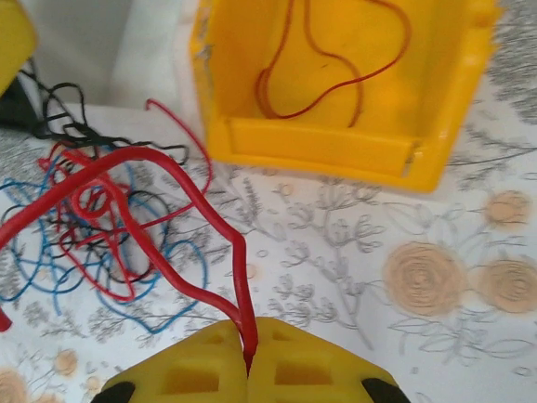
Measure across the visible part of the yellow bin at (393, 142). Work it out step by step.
Physical span ~ 11.9 cm
Opposite edges: (196, 84), (477, 84)
Apparent span = 477 - 196 = 281 px
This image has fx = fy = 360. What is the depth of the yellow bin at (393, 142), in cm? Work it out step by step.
Distance = focal length * physical span / apparent span = 360 * 11.9 / 281 = 15.2 cm
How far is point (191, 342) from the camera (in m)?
0.077
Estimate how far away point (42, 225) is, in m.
0.276
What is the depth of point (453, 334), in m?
0.184
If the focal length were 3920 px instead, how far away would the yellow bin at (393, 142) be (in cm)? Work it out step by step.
Distance = focal length * physical span / apparent span = 3920 * 11.9 / 281 = 166.0 cm
